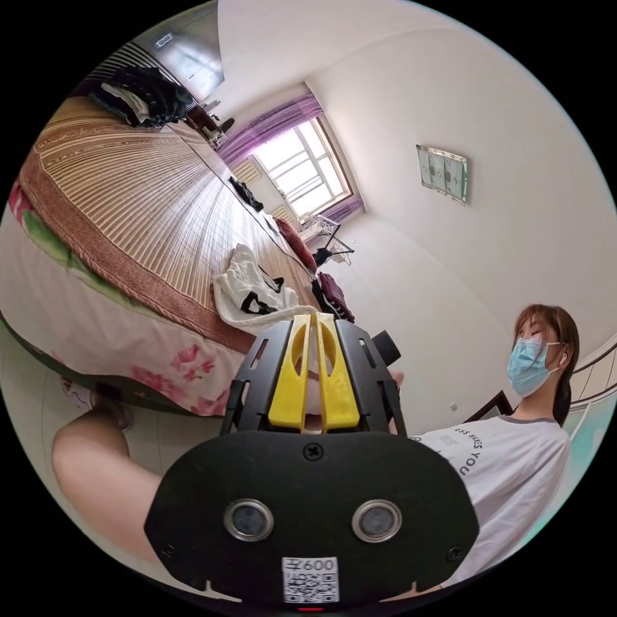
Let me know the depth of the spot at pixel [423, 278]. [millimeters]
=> About 3216 millimeters
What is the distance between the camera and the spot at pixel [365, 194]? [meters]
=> About 4.270 meters
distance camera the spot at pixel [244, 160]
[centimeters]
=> About 322.9 centimeters
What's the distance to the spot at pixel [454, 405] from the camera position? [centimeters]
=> About 226.6 centimeters
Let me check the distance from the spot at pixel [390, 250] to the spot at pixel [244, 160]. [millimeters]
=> About 4124 millimeters
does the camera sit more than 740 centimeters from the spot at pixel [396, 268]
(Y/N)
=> N
